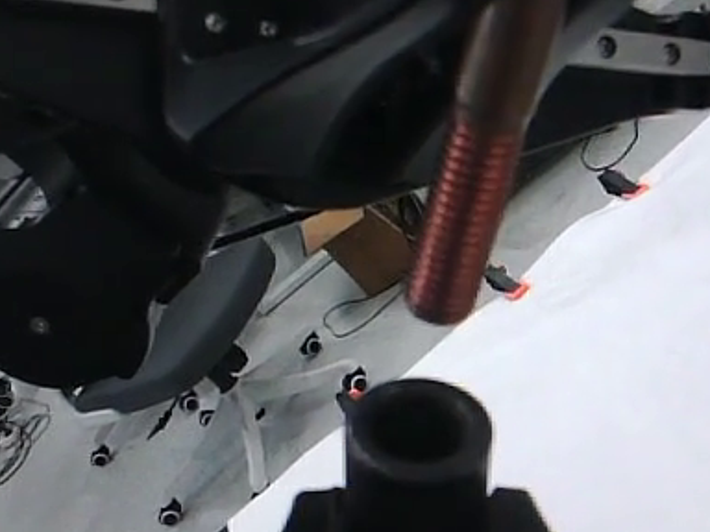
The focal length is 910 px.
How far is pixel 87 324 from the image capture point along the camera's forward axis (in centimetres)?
24.1

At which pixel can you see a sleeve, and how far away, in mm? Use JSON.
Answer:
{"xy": [416, 429], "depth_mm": 112}

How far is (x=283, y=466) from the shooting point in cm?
241.5

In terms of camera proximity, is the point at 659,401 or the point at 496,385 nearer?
the point at 659,401

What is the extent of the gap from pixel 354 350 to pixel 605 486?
2.190 meters

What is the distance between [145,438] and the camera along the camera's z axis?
10.300 feet

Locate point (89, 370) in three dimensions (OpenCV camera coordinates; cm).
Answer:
(-6.9, 2.7, 24.5)

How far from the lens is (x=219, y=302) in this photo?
7.141 ft

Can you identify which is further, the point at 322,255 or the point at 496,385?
the point at 322,255

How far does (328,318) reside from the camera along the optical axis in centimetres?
300.6

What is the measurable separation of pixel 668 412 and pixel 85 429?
10.924 ft

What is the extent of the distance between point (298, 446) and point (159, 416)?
93.2cm

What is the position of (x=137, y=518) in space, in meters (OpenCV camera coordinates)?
(-0.637, 0.743, 2.729)

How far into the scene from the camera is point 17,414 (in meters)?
4.153

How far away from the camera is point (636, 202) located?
0.742 metres

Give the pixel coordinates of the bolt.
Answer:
(481, 117)

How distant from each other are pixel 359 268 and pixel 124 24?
8.679ft

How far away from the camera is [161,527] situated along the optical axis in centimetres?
259.6

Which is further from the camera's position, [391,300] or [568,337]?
[391,300]
